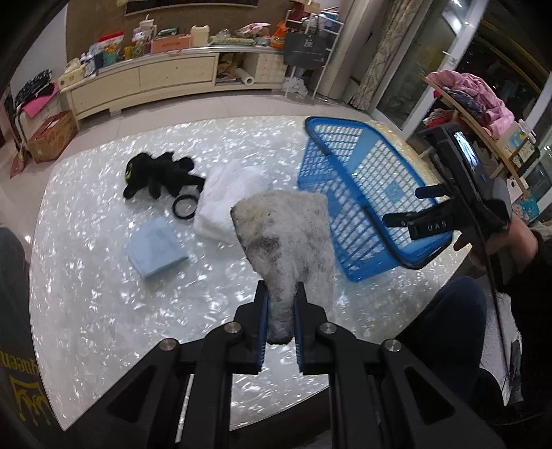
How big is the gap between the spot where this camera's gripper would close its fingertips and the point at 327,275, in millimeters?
33

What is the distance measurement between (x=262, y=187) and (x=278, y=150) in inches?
6.00

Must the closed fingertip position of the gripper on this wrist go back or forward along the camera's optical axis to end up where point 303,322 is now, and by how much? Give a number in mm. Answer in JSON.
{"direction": "back", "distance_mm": 49}

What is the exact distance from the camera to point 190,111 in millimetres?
1140

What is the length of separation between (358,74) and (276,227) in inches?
88.64

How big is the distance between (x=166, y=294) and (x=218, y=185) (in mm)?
170

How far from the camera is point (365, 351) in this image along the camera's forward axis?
6.5 cm

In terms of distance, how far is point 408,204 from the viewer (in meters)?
0.324

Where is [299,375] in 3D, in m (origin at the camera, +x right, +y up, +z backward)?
(0.026, -0.183, -0.222)

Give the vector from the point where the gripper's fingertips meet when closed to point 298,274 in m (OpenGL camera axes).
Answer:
(0.012, 0.010, 0.011)

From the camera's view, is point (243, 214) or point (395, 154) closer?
point (243, 214)

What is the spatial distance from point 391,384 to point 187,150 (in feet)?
1.454

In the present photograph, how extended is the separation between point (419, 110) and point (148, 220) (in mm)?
2134

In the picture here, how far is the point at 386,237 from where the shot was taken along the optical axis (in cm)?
19.9

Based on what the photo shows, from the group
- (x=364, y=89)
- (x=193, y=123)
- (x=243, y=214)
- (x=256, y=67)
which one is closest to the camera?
(x=243, y=214)

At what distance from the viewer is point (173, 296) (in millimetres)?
237

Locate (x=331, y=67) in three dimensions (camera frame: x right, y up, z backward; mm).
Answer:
(468, 1453, -1425)

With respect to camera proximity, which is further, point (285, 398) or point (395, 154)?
point (395, 154)

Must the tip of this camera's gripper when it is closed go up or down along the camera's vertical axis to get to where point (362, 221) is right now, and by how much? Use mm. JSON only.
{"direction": "up", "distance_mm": 46}

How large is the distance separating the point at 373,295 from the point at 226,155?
36.8cm

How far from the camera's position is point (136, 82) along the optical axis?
0.883m

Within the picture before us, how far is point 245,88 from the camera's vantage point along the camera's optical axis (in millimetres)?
1368

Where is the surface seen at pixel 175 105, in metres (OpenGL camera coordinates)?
(-0.714, 0.868, -1.144)

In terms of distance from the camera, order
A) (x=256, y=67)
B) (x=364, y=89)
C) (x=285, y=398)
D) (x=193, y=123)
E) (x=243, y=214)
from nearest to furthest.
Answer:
1. (x=243, y=214)
2. (x=285, y=398)
3. (x=193, y=123)
4. (x=256, y=67)
5. (x=364, y=89)

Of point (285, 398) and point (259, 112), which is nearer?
point (285, 398)

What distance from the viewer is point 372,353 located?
0.063 meters

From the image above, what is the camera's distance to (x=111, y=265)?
0.228 m
